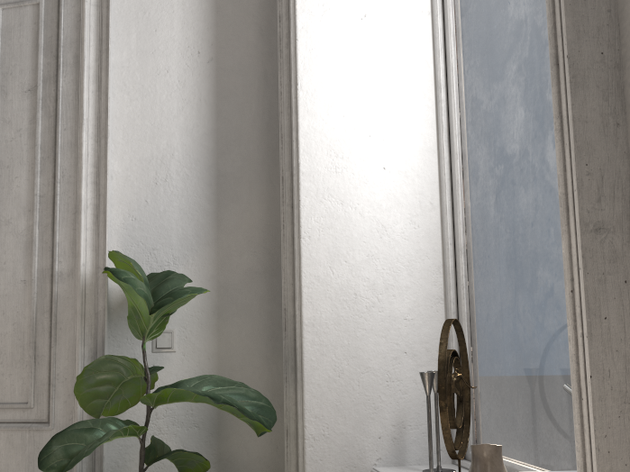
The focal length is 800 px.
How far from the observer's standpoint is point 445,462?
96.5 inches

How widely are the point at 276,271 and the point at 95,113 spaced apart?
2.78 feet

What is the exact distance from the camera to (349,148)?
2.56m

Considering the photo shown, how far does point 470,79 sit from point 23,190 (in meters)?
1.61

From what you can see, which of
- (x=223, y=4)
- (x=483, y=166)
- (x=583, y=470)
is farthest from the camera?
(x=223, y=4)

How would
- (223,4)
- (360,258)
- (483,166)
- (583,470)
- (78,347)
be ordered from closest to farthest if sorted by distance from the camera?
(583,470)
(483,166)
(360,258)
(78,347)
(223,4)

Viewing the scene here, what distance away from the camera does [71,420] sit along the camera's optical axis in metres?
2.67

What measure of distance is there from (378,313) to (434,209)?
1.27ft

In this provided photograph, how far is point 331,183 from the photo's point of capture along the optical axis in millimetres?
2531

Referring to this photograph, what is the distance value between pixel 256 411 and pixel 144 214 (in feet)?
2.81

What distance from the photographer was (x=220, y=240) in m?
2.82

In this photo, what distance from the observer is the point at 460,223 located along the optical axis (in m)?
2.49

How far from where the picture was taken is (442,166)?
256cm

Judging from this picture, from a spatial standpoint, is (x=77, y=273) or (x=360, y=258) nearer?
(x=360, y=258)

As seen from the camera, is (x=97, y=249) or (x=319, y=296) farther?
(x=97, y=249)

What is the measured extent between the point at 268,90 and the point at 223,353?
3.16 feet

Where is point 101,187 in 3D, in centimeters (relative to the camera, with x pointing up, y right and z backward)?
(17, -74, -276)

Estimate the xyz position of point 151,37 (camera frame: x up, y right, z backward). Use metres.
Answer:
(0.72, -0.59, -2.89)

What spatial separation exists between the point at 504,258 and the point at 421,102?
2.25 ft

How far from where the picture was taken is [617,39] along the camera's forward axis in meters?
0.62

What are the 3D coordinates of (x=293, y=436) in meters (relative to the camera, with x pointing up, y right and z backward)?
(-0.62, -0.07, -2.48)

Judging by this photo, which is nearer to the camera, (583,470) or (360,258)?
(583,470)

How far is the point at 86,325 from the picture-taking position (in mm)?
2701
